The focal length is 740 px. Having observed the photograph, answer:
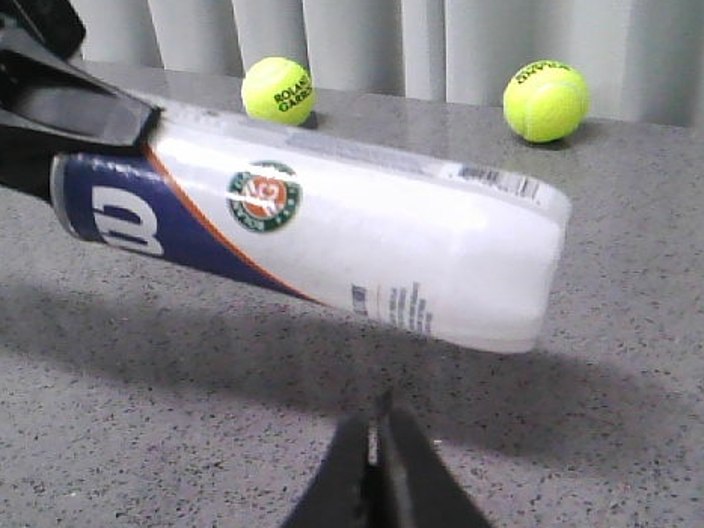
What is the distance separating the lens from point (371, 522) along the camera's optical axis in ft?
0.29

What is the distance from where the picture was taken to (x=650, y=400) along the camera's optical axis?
14.10 inches

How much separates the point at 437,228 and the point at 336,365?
0.15 metres

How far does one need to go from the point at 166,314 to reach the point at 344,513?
395mm

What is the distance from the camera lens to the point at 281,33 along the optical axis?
0.83m

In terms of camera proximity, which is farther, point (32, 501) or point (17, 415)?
point (17, 415)

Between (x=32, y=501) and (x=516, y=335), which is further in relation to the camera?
(x=32, y=501)

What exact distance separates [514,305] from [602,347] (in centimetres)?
15.3

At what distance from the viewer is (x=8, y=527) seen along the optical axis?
1.084ft

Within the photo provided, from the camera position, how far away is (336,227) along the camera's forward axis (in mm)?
278

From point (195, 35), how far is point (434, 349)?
2.084ft

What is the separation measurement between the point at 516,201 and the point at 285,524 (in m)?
0.21

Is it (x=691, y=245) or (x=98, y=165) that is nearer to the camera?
(x=98, y=165)

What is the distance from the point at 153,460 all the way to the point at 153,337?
10.3cm

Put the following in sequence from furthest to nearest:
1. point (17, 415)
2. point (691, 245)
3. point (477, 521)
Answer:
point (691, 245), point (17, 415), point (477, 521)

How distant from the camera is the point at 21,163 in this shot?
12.39 inches

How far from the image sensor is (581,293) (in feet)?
1.44

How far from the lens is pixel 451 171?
0.29 m

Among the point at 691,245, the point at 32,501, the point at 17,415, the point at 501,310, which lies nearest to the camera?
the point at 501,310

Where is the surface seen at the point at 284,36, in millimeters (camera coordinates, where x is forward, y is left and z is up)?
(828, 75, 252)

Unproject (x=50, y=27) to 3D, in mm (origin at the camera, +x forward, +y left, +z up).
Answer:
(369, 147, 115)

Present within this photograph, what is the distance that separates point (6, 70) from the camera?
1.019 feet

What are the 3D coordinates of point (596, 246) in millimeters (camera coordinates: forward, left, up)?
(482, -159, 11)
